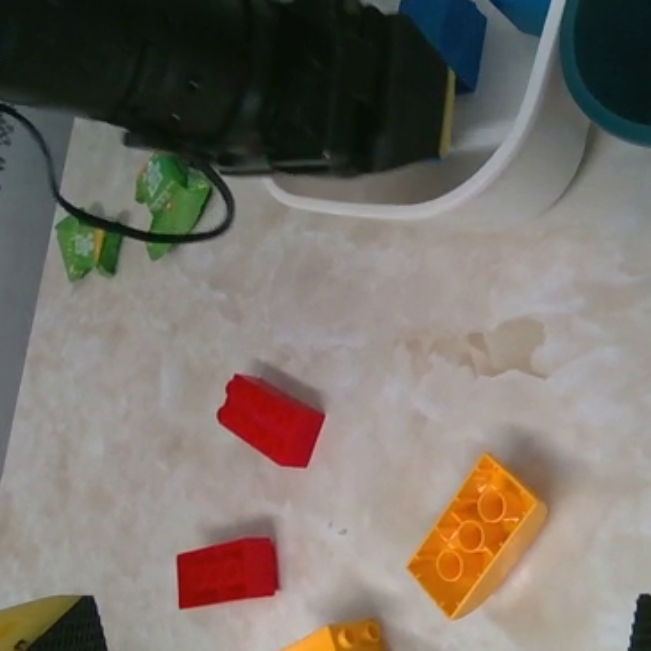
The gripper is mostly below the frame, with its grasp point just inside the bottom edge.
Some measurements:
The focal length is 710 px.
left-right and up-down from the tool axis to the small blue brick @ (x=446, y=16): 39 mm right, then 77 mm up.
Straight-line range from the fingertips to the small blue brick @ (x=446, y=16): 310 mm.
